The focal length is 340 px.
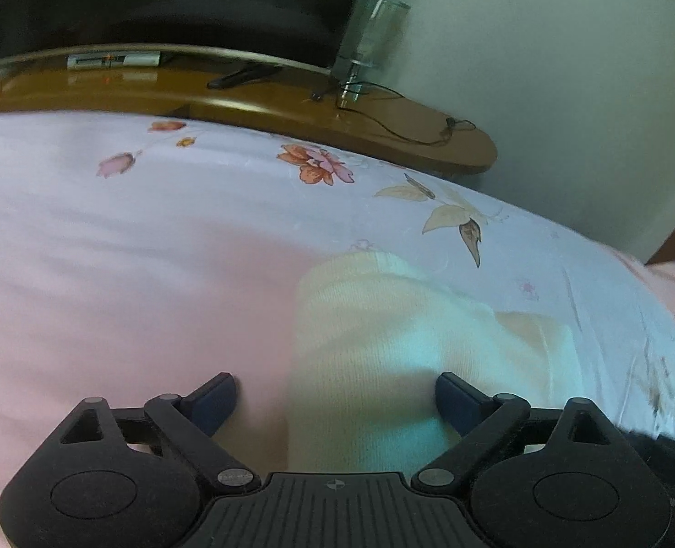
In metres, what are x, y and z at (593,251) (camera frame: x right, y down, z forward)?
(0.380, -0.040, 0.404)

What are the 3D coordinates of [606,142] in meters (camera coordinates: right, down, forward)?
(1.002, -0.514, 0.913)

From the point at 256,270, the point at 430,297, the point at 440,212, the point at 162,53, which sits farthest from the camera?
the point at 162,53

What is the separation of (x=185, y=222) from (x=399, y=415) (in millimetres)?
169

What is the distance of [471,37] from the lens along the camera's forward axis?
748 millimetres

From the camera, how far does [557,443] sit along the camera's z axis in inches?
2.38

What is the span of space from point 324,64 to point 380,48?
0.20 m

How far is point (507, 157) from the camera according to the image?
3.326 feet

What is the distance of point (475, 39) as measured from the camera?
749mm

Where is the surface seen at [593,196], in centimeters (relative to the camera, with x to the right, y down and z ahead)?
(103.7, -33.4, 108.3)

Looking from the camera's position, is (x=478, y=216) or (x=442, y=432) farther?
(x=478, y=216)

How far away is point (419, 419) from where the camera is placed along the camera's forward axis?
0.415 feet

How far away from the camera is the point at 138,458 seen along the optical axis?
0.192 ft

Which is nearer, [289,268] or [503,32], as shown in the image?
[289,268]

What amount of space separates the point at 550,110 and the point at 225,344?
3.905 ft

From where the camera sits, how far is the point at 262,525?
4.6 cm

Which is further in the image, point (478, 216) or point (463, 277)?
point (478, 216)

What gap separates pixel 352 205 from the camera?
267 mm

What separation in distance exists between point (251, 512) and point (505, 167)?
1.23 meters

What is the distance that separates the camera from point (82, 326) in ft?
0.45

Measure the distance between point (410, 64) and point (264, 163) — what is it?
0.79 meters

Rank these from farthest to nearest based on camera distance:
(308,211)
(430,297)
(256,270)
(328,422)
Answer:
(308,211) → (256,270) → (430,297) → (328,422)

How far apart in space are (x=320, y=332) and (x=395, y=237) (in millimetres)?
132
